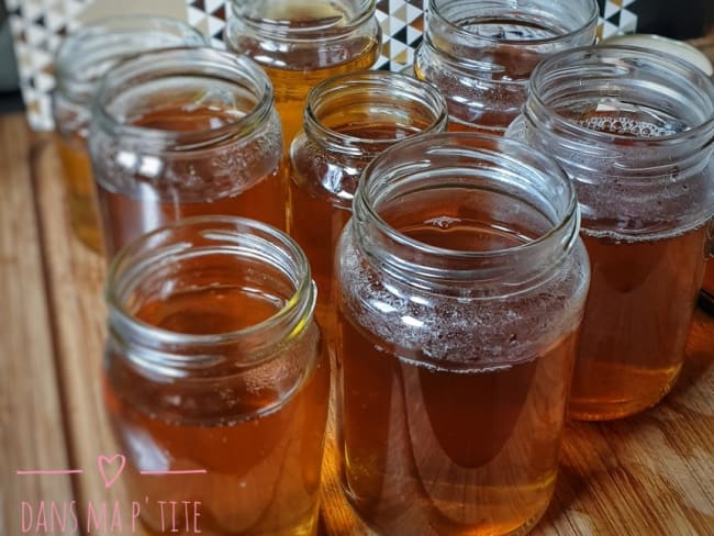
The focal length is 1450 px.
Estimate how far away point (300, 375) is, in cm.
42.9
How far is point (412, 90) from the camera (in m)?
0.496
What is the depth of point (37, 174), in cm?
60.2
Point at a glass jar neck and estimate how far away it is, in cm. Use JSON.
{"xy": [476, 192], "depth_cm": 46.6}
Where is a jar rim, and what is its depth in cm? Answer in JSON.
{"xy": [470, 149], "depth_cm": 45.5}
